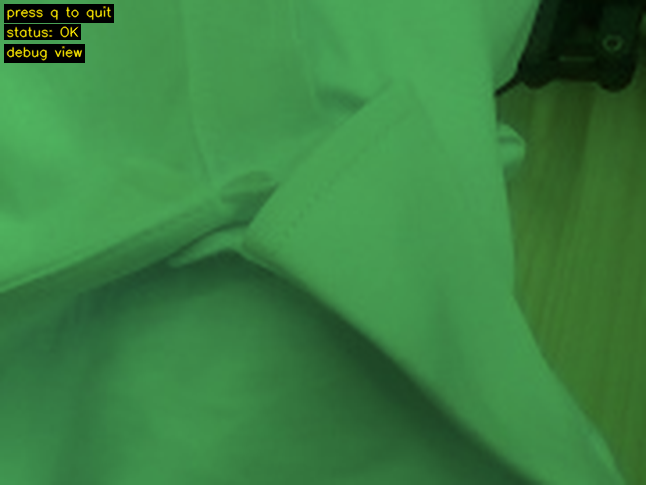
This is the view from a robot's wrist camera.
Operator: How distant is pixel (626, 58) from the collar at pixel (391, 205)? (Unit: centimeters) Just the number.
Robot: 13.1
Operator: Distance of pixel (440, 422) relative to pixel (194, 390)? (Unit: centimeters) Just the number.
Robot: 4.4
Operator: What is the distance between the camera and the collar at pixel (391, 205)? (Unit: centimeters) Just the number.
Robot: 12.8
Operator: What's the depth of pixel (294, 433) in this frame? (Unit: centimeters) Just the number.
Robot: 13.1
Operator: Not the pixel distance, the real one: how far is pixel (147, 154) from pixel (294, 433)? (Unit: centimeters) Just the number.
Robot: 6.9
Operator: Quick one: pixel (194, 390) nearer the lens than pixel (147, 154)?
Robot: yes
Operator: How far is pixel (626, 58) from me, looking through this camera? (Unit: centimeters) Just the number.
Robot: 22.8
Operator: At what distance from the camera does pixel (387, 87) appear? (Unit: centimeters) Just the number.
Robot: 14.5
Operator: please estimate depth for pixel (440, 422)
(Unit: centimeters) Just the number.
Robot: 13.8
